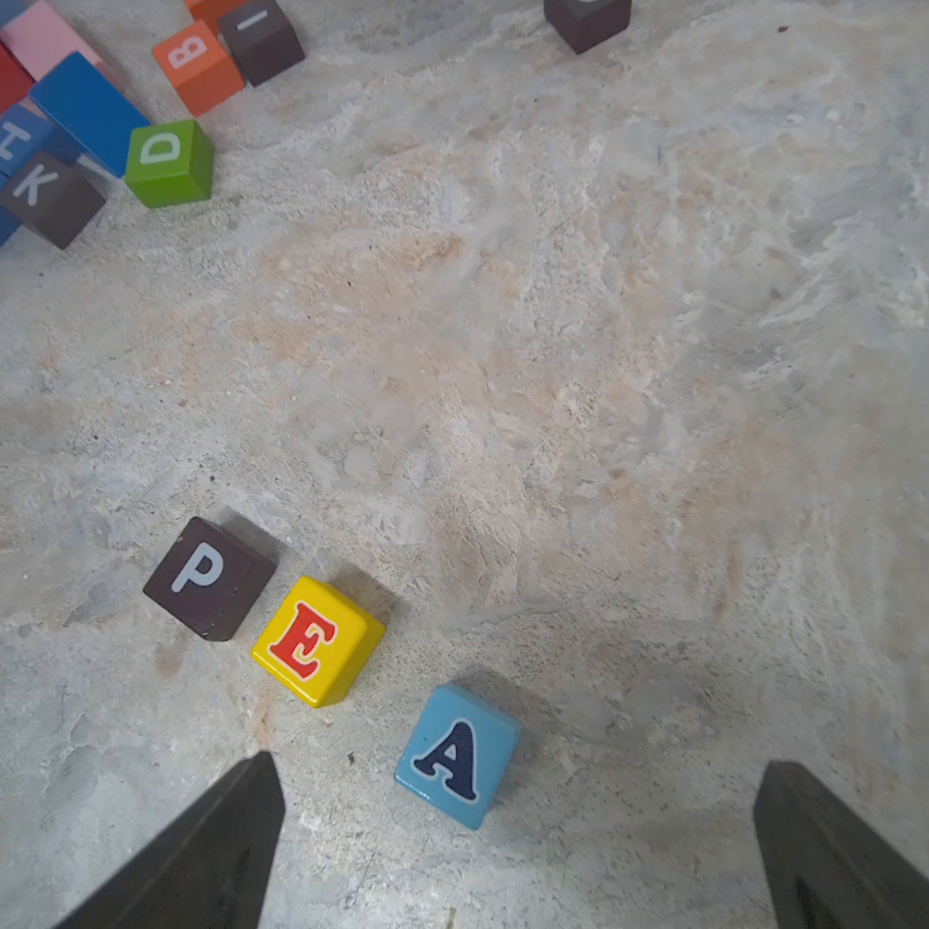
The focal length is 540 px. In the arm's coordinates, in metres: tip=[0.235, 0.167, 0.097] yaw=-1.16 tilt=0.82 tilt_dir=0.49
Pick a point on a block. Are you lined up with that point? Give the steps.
Block: at (460, 755)
Spot straight below the gripper: (542, 741)
Offset right in the picture ≈ -0.023 m
Offset up in the picture ≈ -0.003 m
Picture right, in the arm's axes = (cos(yaw), sin(yaw)) = (cos(-1.16), sin(-1.16)) = (0.399, -0.917)
Picture up, in the arm's axes = (-sin(yaw), cos(yaw)) = (0.917, 0.399)
Move = offset right · picture right + offset up · picture up = -0.023 · (0.399, -0.917) + (-0.003) · (0.917, 0.399) = (-0.012, 0.020) m
Goal = tip + move = (0.235, 0.167) + (-0.012, 0.020) = (0.223, 0.187) m
Distance to move = √((-0.012)² + 0.020²) = 0.023 m
Lined up (within 0.02 m)? 0.023 ≥ 0.02, so no
